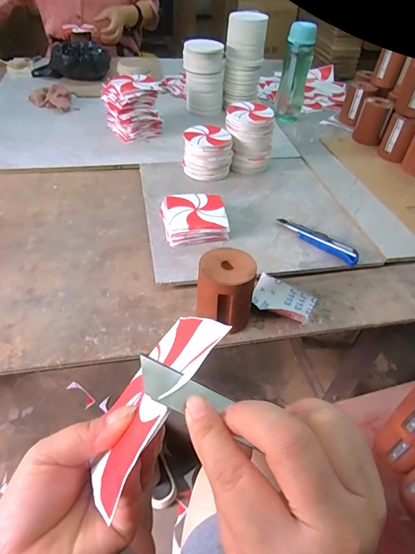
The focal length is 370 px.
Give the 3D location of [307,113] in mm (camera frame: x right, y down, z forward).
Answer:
(298, -489, 1111)

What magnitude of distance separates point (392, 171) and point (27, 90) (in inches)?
42.09

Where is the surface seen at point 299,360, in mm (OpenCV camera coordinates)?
(306, 277, 1241)

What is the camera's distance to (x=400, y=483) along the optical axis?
61.1 cm

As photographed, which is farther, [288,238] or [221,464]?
[288,238]

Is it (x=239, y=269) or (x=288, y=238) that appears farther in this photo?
(x=288, y=238)

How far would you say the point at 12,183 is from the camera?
2.584ft

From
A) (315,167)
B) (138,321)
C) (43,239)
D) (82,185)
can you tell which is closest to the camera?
(138,321)

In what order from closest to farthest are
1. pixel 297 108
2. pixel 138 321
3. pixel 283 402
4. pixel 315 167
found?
pixel 138 321, pixel 315 167, pixel 297 108, pixel 283 402

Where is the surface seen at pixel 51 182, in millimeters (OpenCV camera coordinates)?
(-338, -204, 804)

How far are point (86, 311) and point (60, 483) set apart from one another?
38.5cm

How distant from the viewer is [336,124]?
1082 millimetres

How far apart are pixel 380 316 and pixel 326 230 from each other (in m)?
0.203

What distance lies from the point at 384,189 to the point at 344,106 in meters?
0.391

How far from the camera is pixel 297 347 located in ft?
4.128

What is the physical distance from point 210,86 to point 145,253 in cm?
60.3

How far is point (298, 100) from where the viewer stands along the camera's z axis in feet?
3.406

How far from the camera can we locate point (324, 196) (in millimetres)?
793

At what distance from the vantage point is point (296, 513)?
139 millimetres

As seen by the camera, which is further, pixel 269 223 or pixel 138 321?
pixel 269 223

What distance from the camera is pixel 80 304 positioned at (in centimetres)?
57.1

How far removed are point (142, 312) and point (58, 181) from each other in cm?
42.3

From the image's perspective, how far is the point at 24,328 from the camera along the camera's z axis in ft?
1.739
